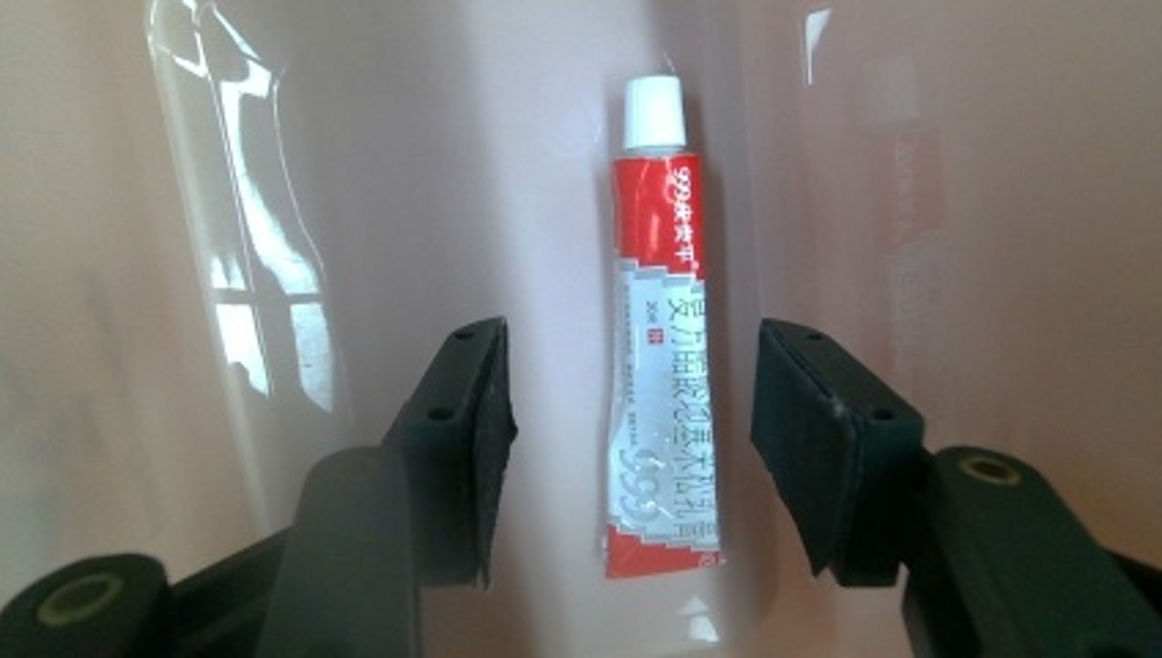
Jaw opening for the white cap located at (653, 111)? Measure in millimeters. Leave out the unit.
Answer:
13
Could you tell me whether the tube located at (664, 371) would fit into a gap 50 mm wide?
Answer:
Yes.
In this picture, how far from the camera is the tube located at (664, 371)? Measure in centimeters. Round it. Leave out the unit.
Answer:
15
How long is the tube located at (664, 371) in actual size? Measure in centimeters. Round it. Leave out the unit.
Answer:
13
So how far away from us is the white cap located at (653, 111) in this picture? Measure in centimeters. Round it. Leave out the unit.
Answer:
14
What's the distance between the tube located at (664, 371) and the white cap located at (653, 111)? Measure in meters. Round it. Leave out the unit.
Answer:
0.06
